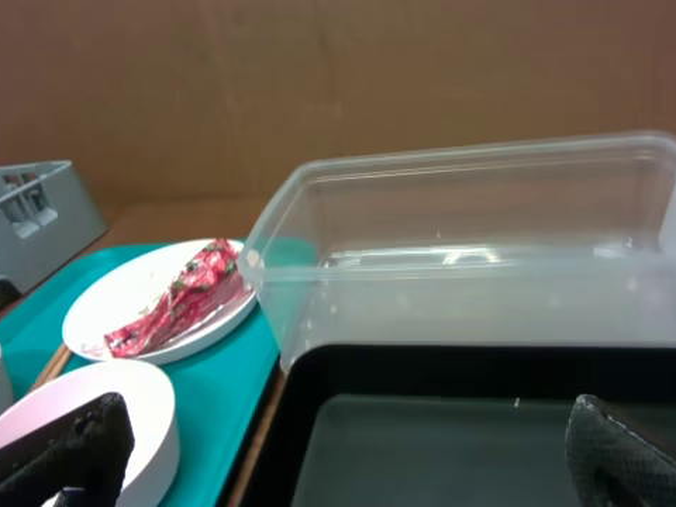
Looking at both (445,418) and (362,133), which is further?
(362,133)

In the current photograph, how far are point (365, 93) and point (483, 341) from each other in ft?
1.25

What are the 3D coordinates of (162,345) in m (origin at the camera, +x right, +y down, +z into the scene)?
(-0.147, 0.077, 0.385)

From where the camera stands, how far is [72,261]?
0.59m

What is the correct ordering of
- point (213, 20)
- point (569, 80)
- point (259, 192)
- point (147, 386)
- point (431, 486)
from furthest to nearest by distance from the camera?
point (259, 192), point (213, 20), point (569, 80), point (147, 386), point (431, 486)

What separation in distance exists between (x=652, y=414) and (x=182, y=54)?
615 millimetres

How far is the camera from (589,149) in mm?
375

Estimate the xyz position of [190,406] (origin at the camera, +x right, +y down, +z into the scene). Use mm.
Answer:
(-108, 113, 338)

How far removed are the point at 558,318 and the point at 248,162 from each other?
1.618ft

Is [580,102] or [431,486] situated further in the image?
[580,102]

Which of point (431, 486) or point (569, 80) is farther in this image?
point (569, 80)

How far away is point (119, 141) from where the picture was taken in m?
0.68

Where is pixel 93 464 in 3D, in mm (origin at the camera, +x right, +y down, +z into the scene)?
(-44, 38, 83)

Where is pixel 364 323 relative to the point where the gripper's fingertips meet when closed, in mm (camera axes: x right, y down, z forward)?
(16, 12, 209)

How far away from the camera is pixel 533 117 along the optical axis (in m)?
0.54

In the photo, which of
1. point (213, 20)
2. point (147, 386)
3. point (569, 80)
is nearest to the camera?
point (147, 386)

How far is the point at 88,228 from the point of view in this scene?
2.053ft

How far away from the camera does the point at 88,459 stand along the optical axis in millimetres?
81

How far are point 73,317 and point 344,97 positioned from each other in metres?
0.39

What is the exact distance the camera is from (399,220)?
1.479 feet

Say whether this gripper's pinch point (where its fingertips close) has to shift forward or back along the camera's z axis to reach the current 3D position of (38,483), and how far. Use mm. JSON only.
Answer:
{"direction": "back", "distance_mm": 26}

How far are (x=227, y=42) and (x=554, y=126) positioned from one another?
412mm

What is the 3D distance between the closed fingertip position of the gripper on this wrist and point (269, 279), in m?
0.20

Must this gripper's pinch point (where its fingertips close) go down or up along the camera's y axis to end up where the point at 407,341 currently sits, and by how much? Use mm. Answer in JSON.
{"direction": "down", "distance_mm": 24}

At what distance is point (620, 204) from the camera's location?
393mm

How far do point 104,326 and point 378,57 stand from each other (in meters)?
0.42

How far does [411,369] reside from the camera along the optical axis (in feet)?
0.98
